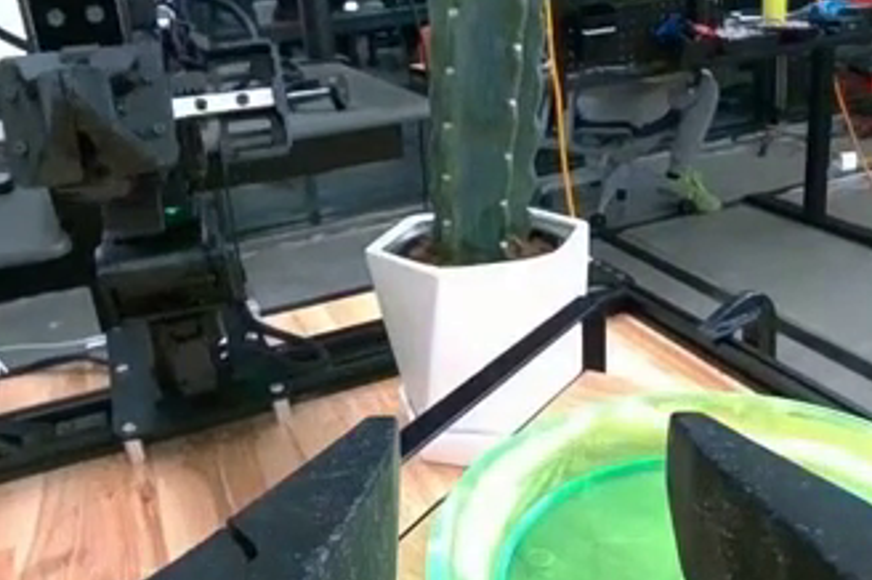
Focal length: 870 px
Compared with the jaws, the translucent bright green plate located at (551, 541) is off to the right.
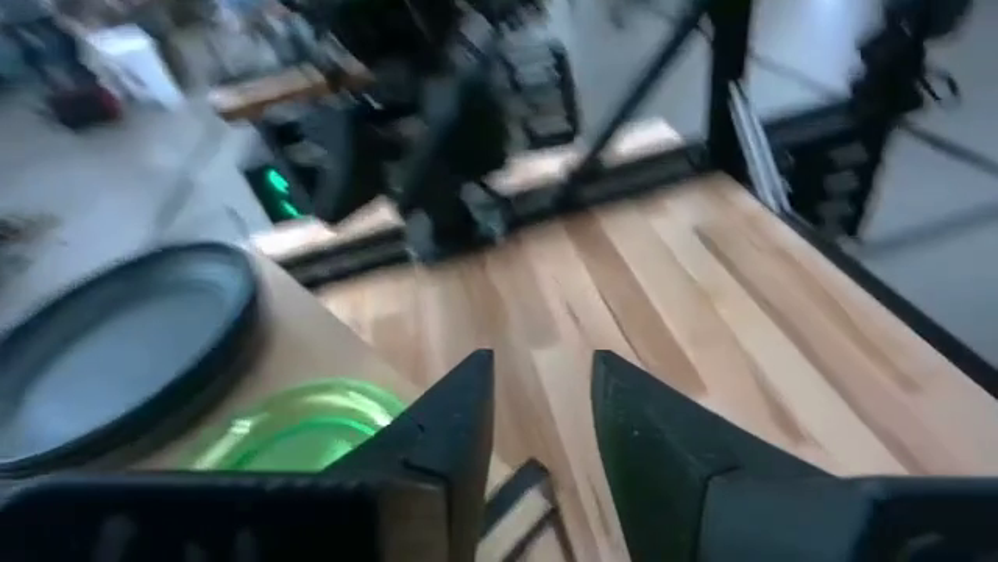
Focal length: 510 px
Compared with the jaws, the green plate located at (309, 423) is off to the left.
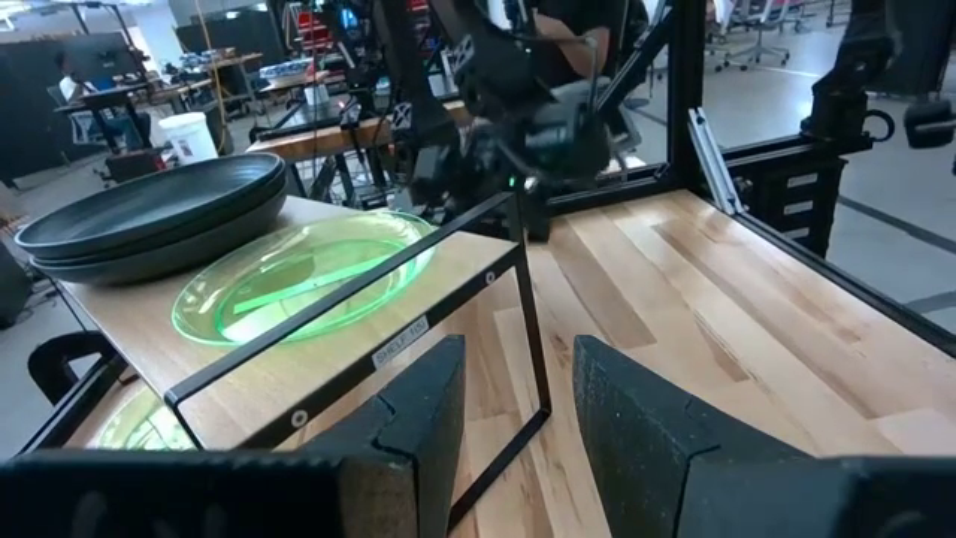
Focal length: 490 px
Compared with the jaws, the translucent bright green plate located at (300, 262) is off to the left.
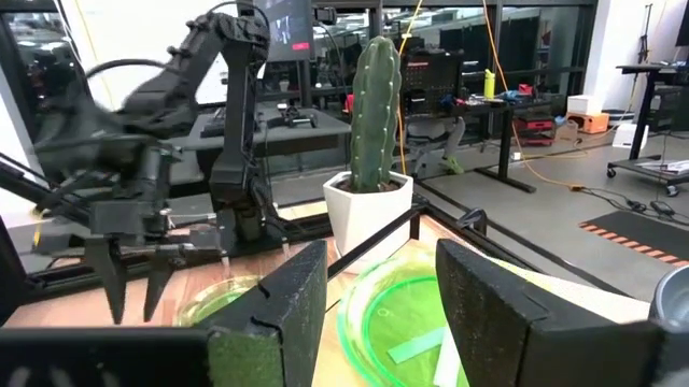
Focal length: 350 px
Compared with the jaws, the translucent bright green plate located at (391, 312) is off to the right.
